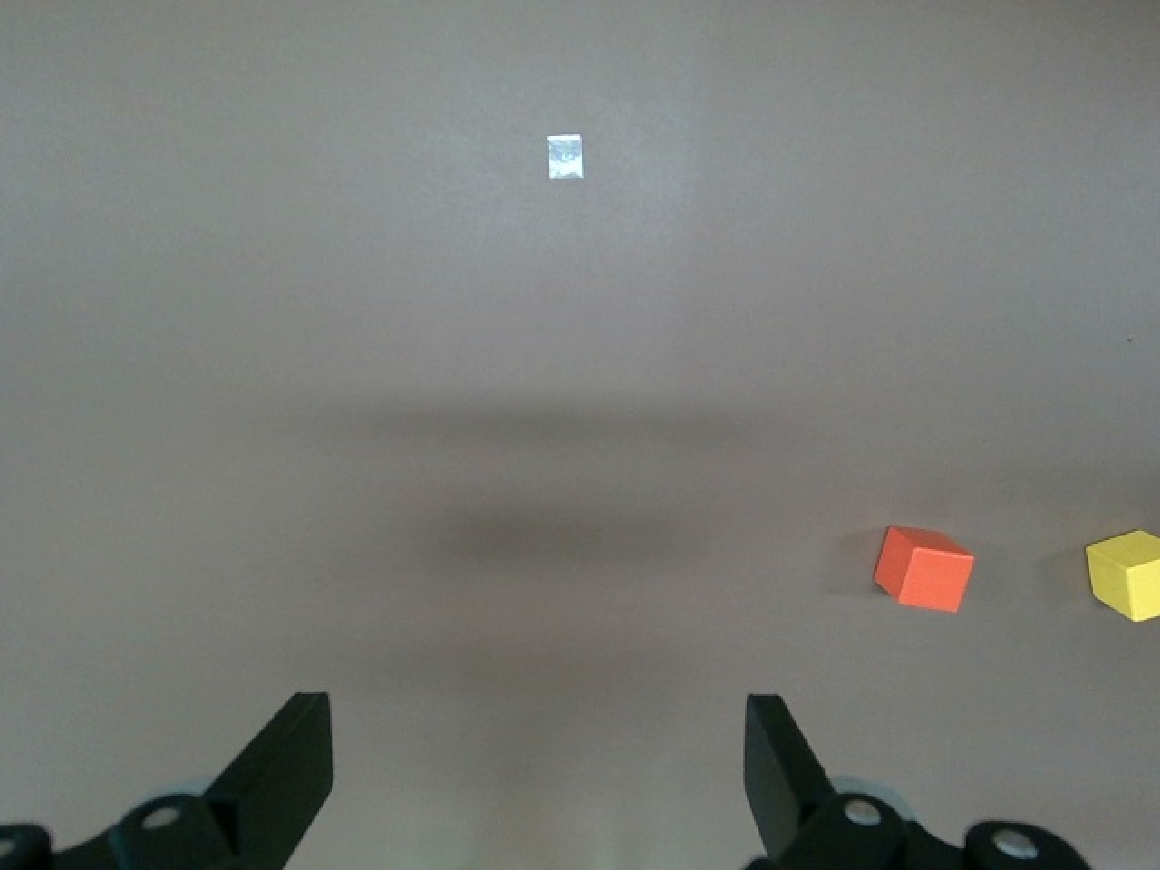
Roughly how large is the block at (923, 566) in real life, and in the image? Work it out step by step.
Physical size ≈ 6.3 cm
Opposite edges: (912, 607), (934, 532)
Size in the image = √((934 - 912)² + (607 - 532)²) = 78 px
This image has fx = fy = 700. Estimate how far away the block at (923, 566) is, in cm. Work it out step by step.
Depth = focal length · physical size / size in the image = 700 · 6.3 / 78 = 56.5 cm
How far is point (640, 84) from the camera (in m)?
0.498
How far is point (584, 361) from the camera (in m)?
0.541
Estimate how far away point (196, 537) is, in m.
0.564
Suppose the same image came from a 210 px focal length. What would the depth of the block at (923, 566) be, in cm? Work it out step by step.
Depth = focal length · physical size / size in the image = 210 · 6.3 / 78 = 17.0 cm
